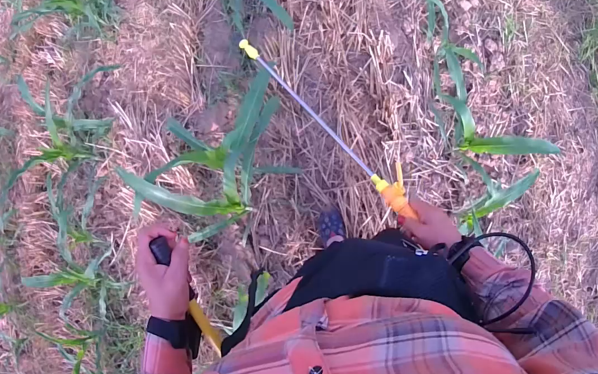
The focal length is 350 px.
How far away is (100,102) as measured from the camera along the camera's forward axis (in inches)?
52.92

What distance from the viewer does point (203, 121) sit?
1216 mm

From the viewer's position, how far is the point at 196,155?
38.75 inches

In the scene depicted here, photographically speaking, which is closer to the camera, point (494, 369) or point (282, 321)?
point (494, 369)

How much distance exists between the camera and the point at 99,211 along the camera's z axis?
1.333 metres

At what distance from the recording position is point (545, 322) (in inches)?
11.29

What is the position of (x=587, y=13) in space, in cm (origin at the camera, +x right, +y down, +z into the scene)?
(131.8, -80.2, 101.9)

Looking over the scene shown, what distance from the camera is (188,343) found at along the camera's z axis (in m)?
0.401

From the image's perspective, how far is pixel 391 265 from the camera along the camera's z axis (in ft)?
1.174

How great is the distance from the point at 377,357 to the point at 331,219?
39.44 inches

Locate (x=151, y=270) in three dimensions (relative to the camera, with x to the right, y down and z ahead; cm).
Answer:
(-17.2, 9.7, 36.5)

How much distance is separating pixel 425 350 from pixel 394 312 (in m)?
0.085

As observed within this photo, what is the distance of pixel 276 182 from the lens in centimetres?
118.1

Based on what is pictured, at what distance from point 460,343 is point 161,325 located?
331 millimetres

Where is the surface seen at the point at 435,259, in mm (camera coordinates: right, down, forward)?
(147, 81, 350)

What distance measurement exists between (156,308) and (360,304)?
9.43 inches

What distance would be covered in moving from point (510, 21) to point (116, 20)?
1.676 m

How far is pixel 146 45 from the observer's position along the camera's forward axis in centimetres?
127.7

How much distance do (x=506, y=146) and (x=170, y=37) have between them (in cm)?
128.5
